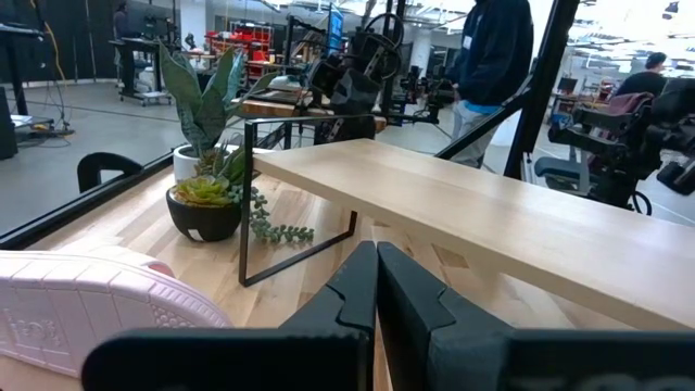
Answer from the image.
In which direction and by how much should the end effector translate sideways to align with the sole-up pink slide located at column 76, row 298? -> 19.4 centimetres to the left
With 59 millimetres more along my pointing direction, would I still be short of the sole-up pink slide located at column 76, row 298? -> Yep
